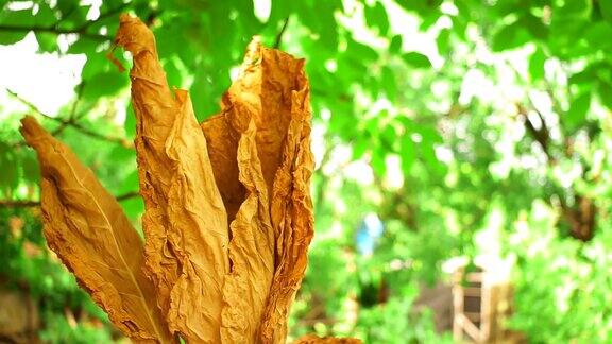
Operator: Planning a pinch grasp on the green leaf near (103, 85): how wide is it, in metres? Number only.
Robot: 0.04
Operator: Distance of the tree branch near (68, 121) from the lens, in metres? Number only.
Robot: 2.00
Operator: Give the depth of the green leaf near (103, 85) relative to the camera. (Unit: metres) Number only.
Robot: 2.22
